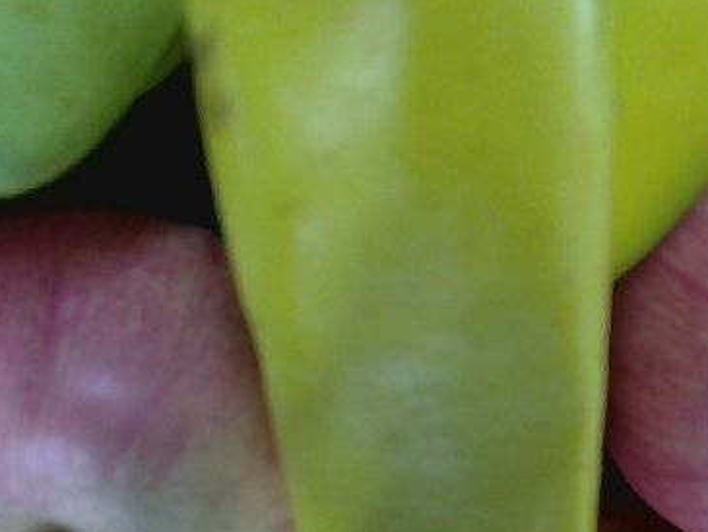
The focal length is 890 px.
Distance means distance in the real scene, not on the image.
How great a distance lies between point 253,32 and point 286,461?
49 mm

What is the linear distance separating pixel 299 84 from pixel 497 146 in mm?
16

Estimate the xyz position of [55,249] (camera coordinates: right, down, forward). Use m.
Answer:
(-0.040, -0.002, 0.125)

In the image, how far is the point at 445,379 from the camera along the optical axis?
8.3 cm

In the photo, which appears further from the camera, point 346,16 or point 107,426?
point 107,426

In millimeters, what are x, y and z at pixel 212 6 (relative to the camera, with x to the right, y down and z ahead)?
(-10, -18, 66)

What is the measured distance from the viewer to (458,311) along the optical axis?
0.258 feet

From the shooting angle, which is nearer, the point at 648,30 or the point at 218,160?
the point at 218,160

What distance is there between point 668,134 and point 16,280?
0.278ft

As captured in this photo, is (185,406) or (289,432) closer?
(289,432)

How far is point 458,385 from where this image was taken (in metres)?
0.084

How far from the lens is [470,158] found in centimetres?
6.9

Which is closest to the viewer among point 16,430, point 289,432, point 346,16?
point 346,16

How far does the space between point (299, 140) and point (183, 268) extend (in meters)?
0.062

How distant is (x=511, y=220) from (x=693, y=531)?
0.261 feet

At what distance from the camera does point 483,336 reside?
0.263 ft

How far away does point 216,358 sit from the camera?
121 millimetres

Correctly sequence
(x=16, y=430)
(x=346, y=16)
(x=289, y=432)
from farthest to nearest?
1. (x=16, y=430)
2. (x=289, y=432)
3. (x=346, y=16)

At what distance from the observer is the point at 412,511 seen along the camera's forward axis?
0.094 meters

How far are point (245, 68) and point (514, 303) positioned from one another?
0.100 feet

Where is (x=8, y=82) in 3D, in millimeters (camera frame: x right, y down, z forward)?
(-31, -16, 85)

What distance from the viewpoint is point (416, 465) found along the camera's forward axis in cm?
9.0

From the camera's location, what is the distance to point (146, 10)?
0.093 m
